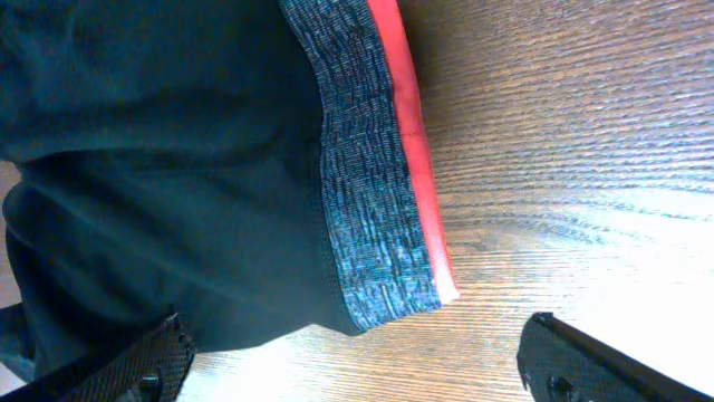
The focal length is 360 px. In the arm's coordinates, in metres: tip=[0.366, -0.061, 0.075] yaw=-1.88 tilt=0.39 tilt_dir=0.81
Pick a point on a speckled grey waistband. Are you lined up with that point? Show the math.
Speckled grey waistband: at (358, 146)
Spot straight below the gripper: (397, 263)
Offset right in the picture ≈ -0.018 m
Offset up in the picture ≈ 0.041 m
Picture right, in the arm's axes = (cos(yaw), sin(yaw)) = (cos(-1.88), sin(-1.88)) = (-0.304, -0.953)
Picture up, in the arm's axes = (-sin(yaw), cos(yaw)) = (0.953, -0.304)
Move = offset right × picture right + offset up × picture up = -0.018 × (-0.304, -0.953) + 0.041 × (0.953, -0.304) = (0.045, 0.005) m
New position = tip + move = (0.366, -0.061) + (0.045, 0.005) = (0.411, -0.056) m
Length of the move = √(0.045² + 0.005²) = 0.045 m
Lined up (within 0.02 m)? 0.045 ≥ 0.02, so no
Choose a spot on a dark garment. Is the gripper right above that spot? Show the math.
Dark garment: at (209, 201)
Spot straight below the gripper: (397, 263)
Offset right in the picture ≈ -0.105 m
Offset up in the picture ≈ 0.009 m
Picture right, in the arm's axes = (cos(yaw), sin(yaw)) = (cos(-1.88), sin(-1.88)) = (-0.304, -0.953)
Picture up, in the arm's axes = (-sin(yaw), cos(yaw)) = (0.953, -0.304)
Move = offset right × picture right + offset up × picture up = -0.105 × (-0.304, -0.953) + 0.009 × (0.953, -0.304) = (0.040, 0.097) m
New position = tip + move = (0.366, -0.061) + (0.040, 0.097) = (0.406, 0.036) m
Length of the move = √(0.040² + 0.097²) = 0.105 m
Lined up (within 0.02 m)? 0.105 ≥ 0.02, so no
